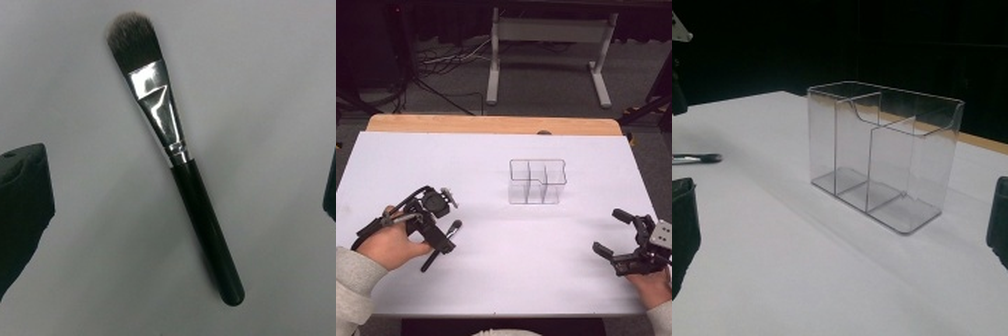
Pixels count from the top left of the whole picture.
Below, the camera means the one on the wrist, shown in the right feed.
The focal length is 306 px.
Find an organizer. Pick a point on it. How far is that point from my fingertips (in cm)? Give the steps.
Where the fingertips would meet: at (838, 185), depth ~ 11.2 cm
Organizer: at (885, 153), depth ~ 23.3 cm
Ahead = object depth - fingertip depth = 23.3 - 11.2 = 12.1 cm
Right of the fingertips ~ 4.6 cm
Down from the fingertips ~ -1.8 cm
Total distance = sqrt(ahead**2 + right**2 + down**2) = sqrt(12.1**2 + 4.6**2 + (-1.8)**2) = 13.1 cm
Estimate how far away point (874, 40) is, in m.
1.519
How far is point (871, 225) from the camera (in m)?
0.261
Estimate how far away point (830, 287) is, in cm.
20.1
